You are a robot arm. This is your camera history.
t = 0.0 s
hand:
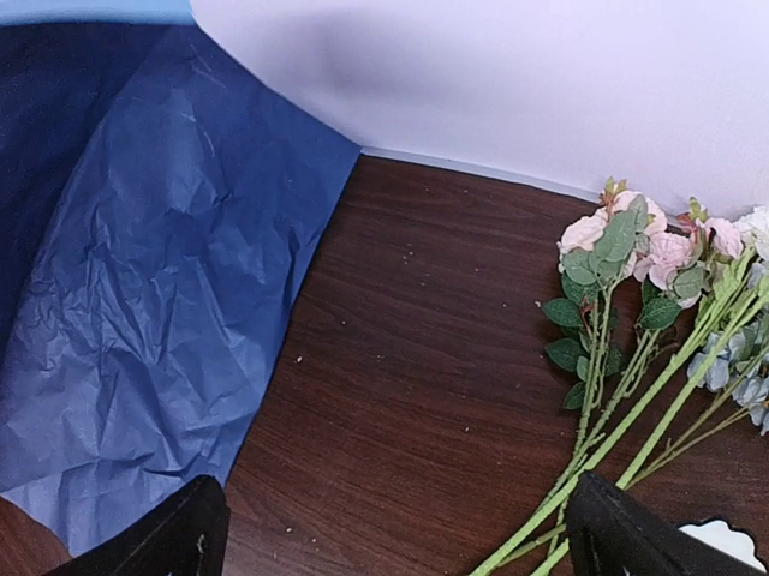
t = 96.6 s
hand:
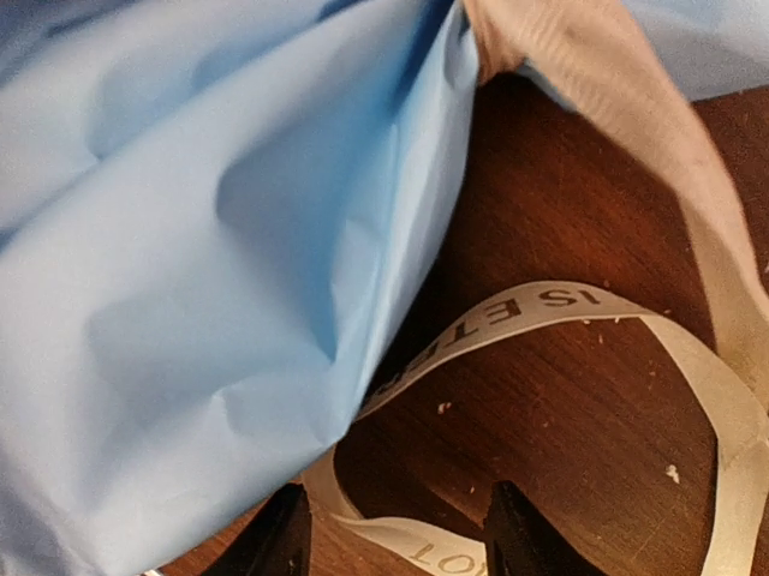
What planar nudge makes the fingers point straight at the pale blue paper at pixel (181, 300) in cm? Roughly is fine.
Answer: 3 to the left / 7 up
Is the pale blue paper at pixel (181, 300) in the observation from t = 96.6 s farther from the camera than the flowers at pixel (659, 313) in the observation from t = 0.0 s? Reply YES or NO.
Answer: NO
